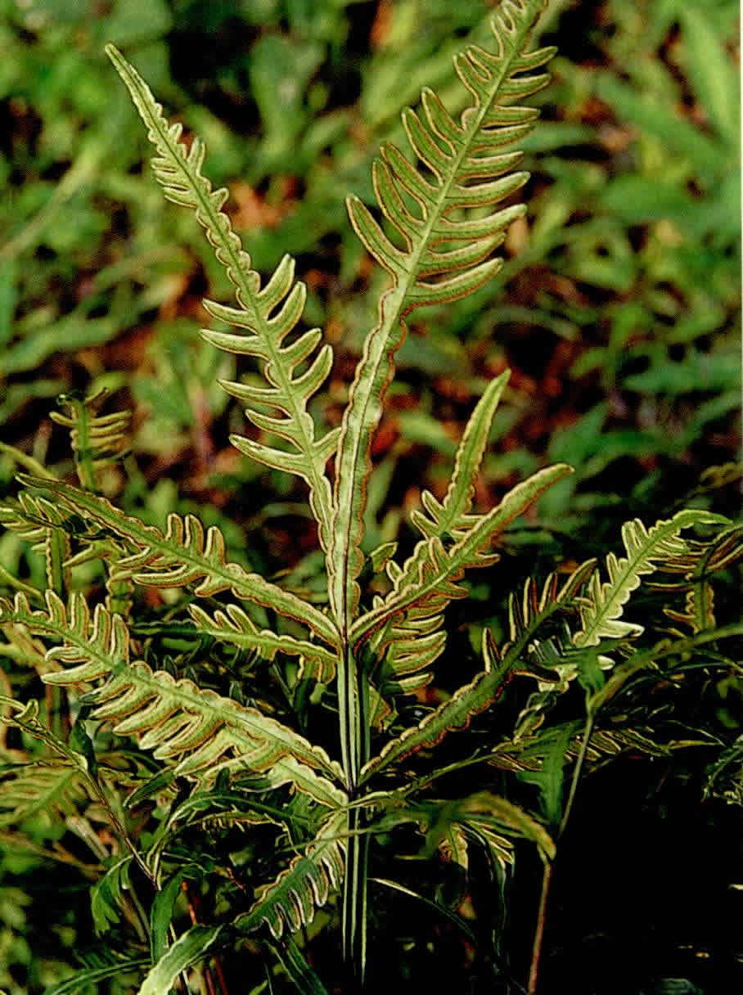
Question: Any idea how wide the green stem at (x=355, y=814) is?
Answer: 4 mm

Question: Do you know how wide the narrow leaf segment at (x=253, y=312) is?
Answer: 26 mm

